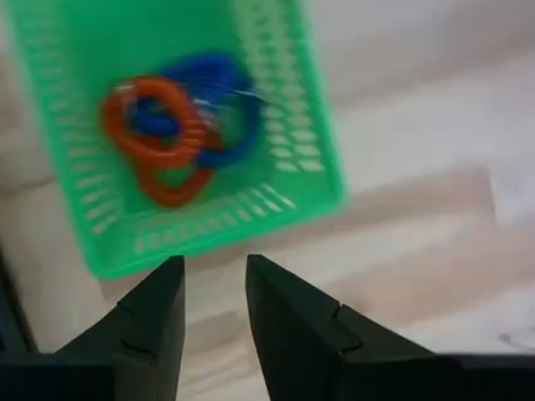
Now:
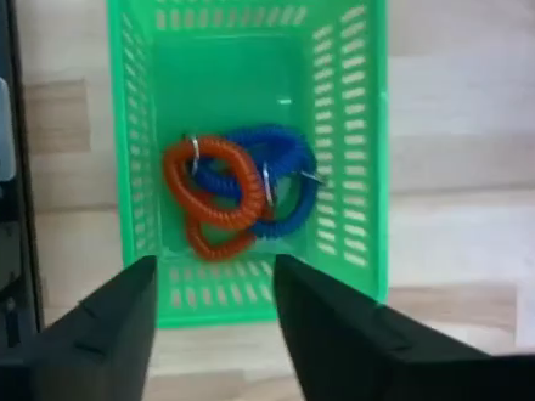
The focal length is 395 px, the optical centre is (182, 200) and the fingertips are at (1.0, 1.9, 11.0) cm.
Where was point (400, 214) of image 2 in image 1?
[349, 119]
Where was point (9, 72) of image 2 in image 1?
out of view
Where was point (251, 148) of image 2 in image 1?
[185, 80]
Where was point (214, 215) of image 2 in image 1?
[164, 155]
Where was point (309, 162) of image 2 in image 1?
[246, 80]
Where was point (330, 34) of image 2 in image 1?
out of view
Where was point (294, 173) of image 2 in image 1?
[234, 95]
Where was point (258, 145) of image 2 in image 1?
[192, 74]
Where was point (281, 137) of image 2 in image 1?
[214, 62]
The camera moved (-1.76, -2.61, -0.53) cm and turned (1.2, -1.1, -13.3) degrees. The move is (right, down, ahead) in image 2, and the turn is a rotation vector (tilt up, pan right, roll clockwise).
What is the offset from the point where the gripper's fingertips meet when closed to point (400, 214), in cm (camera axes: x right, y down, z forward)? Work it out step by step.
In image 1: (349, 119)
Lens distortion: small
Corrected for the turn = (349, 119) rotated by (-1.2, 1.1, 13.3) degrees = (371, 168)
Disparity in y = 168 - 214 = -46 px
Pixels from centre = 168 - 200 = -32 px
Depth = (focal length × move down - pixels from centre × move ahead) / disparity = (395 × (-2.61) - (-32) × (-0.53)) / (-46) = (-1030.95 - 16.96) / (-46) = -1047.91 / (-46) = 22.8 cm
Right of the camera = (x - centre x) × depth / focal length = (400 - 182) × 22.8 / 395 = 12.6 cm
Down from the camera = (y - centre y) × depth / focal length = (214 - 200) × 22.8 / 395 = 0.8 cm
Offset = (right, down, depth) - fingertips = (12.6, 0.8, 22.8) - (1.0, 1.9, 11.0) = (11.6, -1.1, 11.8) cm
Is that point where the fingertips would close? no
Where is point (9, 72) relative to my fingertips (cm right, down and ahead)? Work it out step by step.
In image 1: out of view, so can't triangulate
Depth by eye ≈ 19.6 cm
Right of the camera = (x - centre x) × depth / focal length = (9 - 182) × 19.6 / 395 = -8.6 cm
Down from the camera = (y - centre y) × depth / focal length = (72 - 200) × 19.6 / 395 = -6.4 cm
Offset = (right, down, depth) - fingertips = (-8.6, -6.4, 19.6) - (1.0, 1.9, 11.0) = (-9.6, -8.3, 8.6) cm
Is that point where the fingertips would close? no
